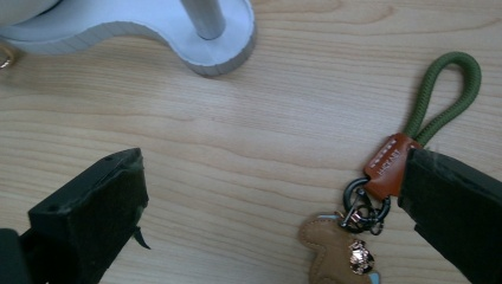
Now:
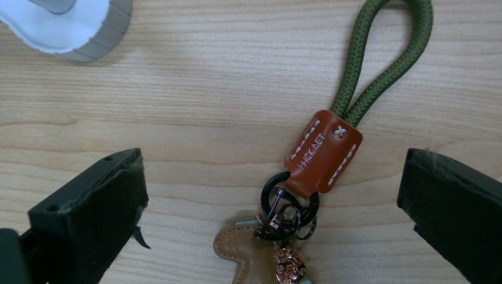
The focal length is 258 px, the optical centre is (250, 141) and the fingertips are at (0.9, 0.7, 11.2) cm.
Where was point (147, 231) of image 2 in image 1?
[237, 217]
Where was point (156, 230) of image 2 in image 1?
[245, 217]
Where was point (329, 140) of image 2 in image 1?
[404, 155]
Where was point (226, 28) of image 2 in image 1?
[326, 67]
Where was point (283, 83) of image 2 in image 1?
[365, 111]
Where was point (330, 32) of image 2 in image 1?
[404, 79]
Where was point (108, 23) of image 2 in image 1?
[245, 50]
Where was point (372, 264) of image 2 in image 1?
[429, 266]
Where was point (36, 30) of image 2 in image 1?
[187, 47]
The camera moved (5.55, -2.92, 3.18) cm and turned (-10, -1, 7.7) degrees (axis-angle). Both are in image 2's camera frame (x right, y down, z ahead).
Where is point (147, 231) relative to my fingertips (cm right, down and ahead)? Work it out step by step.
Match in image 1: (237, 217)
Lens distortion: small
With the camera's turn undone = (237, 217) rotated by (10, 1, -7.7) degrees = (249, 171)
Disparity in x = 249 - 147 = 102 px
Pixels from centre = 249 - 250 = -1 px
Depth = (focal length * move right - pixels from centre * move ahead) / disparity = (258 * 5.55 - (-1) * 3.18) / 102 = (1431.9 - (-3.18)) / 102 = 1435.08 / 102 = 14.1 cm
Right of the camera = (x - centre x) * depth / focal length = (147 - 250) * 14.1 / 258 = -5.6 cm
Down from the camera = (y - centre y) * depth / focal length = (231 - 141) * 14.1 / 258 = 4.9 cm
Offset = (right, down, depth) - fingertips = (-5.6, 4.9, 14.1) - (0.9, 0.7, 11.2) = (-6.5, 4.2, 2.9) cm
Between the fingers? no
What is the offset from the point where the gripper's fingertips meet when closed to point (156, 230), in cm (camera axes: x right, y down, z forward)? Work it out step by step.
Match in image 1: (245, 217)
Lens distortion: small
With the camera's turn undone = (245, 217) rotated by (10, 1, -7.7) degrees = (257, 170)
Disparity in x = 257 - 156 = 101 px
Pixels from centre = 257 - 250 = 7 px
Depth = (focal length * move right - pixels from centre * move ahead) / disparity = (258 * 5.55 - 7 * 3.18) / 101 = (1431.9 - 22.26) / 101 = 1409.64 / 101 = 14.0 cm
Right of the camera = (x - centre x) * depth / focal length = (156 - 250) * 14.0 / 258 = -5.1 cm
Down from the camera = (y - centre y) * depth / focal length = (230 - 141) * 14.0 / 258 = 4.8 cm
Offset = (right, down, depth) - fingertips = (-5.1, 4.8, 14.0) - (0.9, 0.7, 11.2) = (-6.0, 4.1, 2.8) cm
Between the fingers? no
